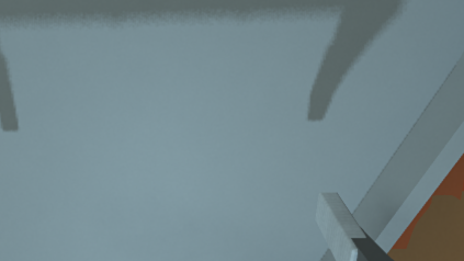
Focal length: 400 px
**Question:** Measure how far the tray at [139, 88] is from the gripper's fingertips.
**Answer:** About 4.2 cm

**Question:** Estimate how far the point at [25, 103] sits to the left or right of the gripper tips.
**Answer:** 4.5 cm to the left

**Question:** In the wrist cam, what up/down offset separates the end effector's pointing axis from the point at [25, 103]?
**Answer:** 2.2 cm up

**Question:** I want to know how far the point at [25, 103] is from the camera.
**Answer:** About 13.5 cm

